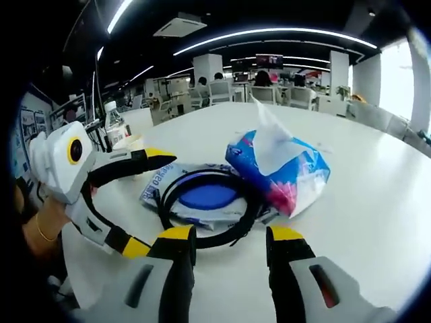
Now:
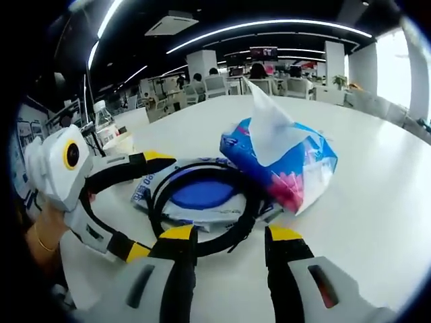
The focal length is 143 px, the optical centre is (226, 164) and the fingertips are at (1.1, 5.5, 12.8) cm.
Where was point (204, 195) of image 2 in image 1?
[209, 197]
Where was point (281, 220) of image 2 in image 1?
[277, 222]
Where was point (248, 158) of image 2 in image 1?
[250, 167]
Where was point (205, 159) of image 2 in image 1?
[210, 165]
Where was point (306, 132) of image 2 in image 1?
[302, 147]
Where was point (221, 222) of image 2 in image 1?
[224, 221]
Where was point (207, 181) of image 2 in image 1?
[212, 185]
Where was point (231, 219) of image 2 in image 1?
[233, 219]
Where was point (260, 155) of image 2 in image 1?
[262, 165]
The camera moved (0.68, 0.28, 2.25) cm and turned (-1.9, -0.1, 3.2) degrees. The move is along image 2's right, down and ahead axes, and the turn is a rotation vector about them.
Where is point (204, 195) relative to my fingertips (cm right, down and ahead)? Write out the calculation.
Match in image 1: (209, 197)
Lens distortion: small
Without the rotation = (209, 197) rotated by (1.9, 0.1, -3.2) degrees = (211, 193)
Parallax in x = 211 − 204 = 7 px, too small to triangulate
Depth by eye ≈ 17.3 cm
Right of the camera = (x − centre x) × depth / focal length = (204 − 226) × 17.3 / 143 = -2.7 cm
Down from the camera = (y − centre y) × depth / focal length = (195 − 164) × 17.3 / 143 = 3.8 cm
Offset = (right, down, depth) − fingertips = (-2.7, 3.8, 17.3) − (1.1, 5.5, 12.8) = (-3.8, -1.7, 4.5) cm
Between the fingers? no
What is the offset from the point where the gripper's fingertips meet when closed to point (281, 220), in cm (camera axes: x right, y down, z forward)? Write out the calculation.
Match in image 1: (277, 222)
Lens distortion: too large to triangulate
Depth by eye ≈ 14.8 cm
Right of the camera ≈ 6.3 cm
Down from the camera ≈ 6.4 cm
Offset = (right, down, depth) − fingertips = (6.3, 6.4, 14.8) − (1.1, 5.5, 12.8) = (5.2, 0.9, 2.0) cm
Between the fingers? no
